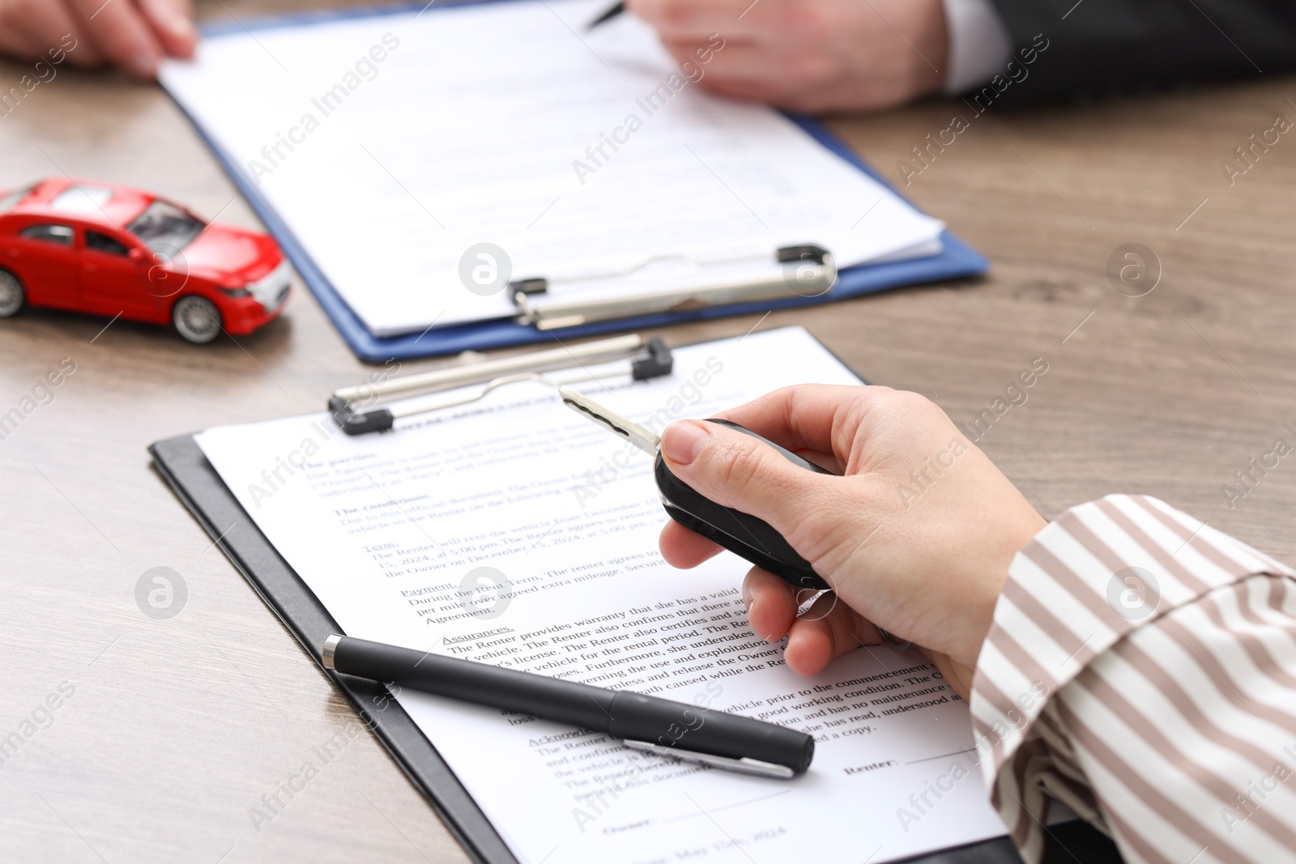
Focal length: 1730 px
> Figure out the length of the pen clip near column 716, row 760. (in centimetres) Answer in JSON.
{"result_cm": 4.3}
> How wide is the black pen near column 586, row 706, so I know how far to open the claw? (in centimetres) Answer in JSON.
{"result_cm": 1.0}
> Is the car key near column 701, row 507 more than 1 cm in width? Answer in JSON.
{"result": true}
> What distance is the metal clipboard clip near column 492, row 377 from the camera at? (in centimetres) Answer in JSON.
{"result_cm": 57.4}
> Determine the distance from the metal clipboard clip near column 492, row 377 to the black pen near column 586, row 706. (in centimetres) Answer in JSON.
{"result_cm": 16.7}
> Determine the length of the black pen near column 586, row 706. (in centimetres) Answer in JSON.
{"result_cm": 12.5}
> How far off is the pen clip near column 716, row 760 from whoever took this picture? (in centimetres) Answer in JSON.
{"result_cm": 43.1}
